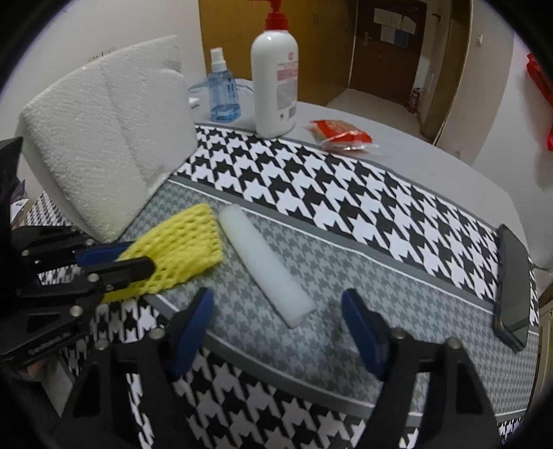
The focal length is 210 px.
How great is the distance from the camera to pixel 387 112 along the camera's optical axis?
7.483 ft

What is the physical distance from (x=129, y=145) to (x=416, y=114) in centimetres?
367.0

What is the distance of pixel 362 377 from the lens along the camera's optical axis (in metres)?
0.107

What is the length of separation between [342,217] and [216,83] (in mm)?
271

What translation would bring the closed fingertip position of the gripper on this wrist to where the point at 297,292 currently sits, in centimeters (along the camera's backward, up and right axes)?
(-0.5, -0.1, 1.2)

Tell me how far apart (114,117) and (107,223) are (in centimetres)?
9.6

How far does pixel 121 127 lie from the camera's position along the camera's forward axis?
128mm

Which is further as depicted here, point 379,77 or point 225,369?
point 379,77

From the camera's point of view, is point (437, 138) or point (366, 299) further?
point (437, 138)

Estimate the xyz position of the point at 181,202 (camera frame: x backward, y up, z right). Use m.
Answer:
(-0.198, 0.033, -0.097)

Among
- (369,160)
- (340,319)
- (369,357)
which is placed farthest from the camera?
(369,160)

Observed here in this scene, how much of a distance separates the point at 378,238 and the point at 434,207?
102 mm

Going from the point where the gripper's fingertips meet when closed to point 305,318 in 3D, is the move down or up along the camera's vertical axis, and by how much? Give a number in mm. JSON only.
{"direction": "down", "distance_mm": 20}

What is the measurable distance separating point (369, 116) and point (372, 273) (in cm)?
264.9

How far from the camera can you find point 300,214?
18.5 cm

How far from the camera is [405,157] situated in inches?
9.73

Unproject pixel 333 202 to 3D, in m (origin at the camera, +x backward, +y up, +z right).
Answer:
(-0.195, 0.031, 0.053)

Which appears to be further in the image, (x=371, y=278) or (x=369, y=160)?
(x=369, y=160)

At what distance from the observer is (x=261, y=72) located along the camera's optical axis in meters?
0.188

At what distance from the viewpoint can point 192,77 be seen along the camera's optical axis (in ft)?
3.705

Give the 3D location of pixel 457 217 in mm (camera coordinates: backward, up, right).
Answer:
(-185, 22, 217)

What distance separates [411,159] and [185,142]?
1.004 ft

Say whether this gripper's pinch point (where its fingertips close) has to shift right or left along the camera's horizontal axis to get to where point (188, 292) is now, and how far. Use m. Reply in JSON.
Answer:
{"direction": "left", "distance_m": 0.067}

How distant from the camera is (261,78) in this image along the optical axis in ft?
0.639

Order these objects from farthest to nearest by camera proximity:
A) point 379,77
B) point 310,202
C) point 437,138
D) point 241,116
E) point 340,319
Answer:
1. point 379,77
2. point 437,138
3. point 241,116
4. point 310,202
5. point 340,319

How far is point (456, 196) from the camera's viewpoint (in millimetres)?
205

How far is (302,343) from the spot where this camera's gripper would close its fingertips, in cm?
3.7
